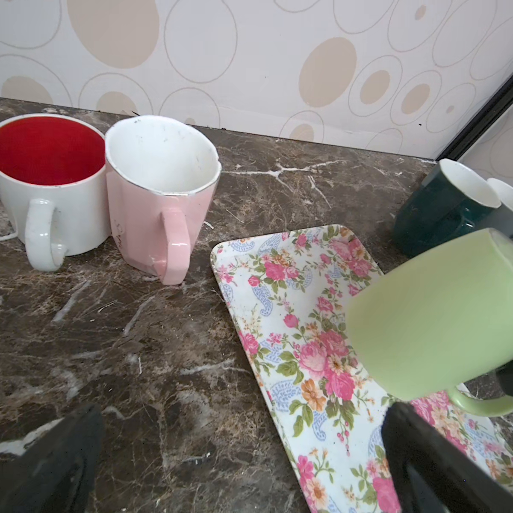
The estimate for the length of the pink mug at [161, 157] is 11.7 cm.
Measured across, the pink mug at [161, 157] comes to 7.1 cm.
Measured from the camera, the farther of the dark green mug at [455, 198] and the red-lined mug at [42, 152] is the dark green mug.
